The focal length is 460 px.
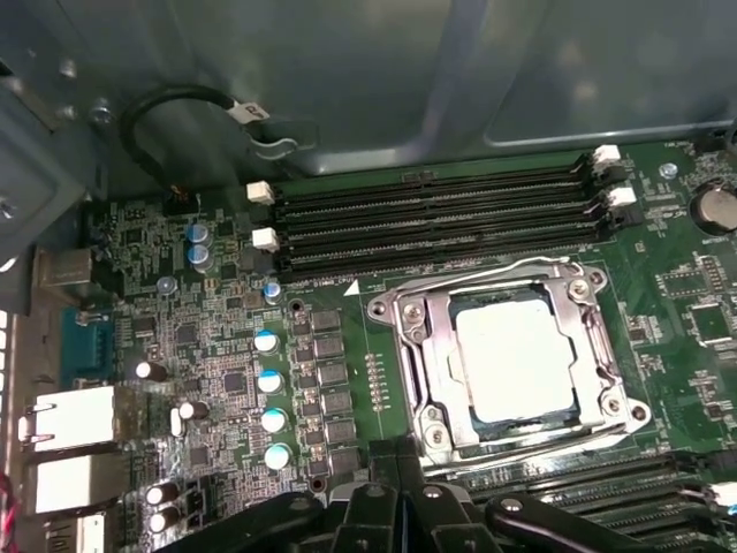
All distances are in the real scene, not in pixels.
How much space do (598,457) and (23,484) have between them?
0.625 ft

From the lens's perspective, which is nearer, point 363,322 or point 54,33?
point 54,33

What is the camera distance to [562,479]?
16.7cm

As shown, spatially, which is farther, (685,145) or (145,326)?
(685,145)

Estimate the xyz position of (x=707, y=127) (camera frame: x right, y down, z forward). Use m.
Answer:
(0.162, -0.073, 0.214)

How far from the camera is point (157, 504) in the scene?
0.483ft

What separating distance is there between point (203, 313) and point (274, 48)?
99 mm

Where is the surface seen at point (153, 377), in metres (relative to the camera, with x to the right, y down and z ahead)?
(-0.076, 0.034, 0.163)

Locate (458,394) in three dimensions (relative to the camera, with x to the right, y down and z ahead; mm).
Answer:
(34, 42, 169)

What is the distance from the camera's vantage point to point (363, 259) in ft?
0.616

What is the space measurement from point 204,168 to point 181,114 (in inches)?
1.29

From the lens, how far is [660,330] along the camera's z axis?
189 mm

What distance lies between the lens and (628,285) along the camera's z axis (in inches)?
7.63

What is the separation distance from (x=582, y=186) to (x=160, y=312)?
186mm

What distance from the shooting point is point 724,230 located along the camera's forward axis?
0.659ft

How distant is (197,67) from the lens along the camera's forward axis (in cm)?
13.8

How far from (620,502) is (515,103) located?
0.154m

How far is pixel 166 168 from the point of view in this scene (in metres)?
0.176

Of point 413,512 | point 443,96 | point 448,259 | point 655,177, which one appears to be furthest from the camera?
point 655,177

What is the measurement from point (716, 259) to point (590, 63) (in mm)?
109

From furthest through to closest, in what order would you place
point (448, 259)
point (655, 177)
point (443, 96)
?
point (655, 177), point (448, 259), point (443, 96)

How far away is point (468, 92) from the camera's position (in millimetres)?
167
